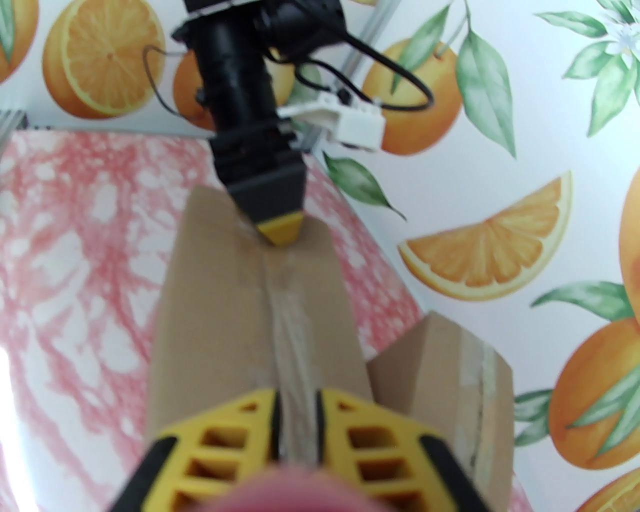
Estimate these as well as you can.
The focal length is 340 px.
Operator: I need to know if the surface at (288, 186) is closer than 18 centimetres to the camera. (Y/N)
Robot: N
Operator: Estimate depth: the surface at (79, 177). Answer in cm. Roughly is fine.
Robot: approximately 42 centimetres
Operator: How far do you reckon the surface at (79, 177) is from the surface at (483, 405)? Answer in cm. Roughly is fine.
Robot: approximately 58 centimetres
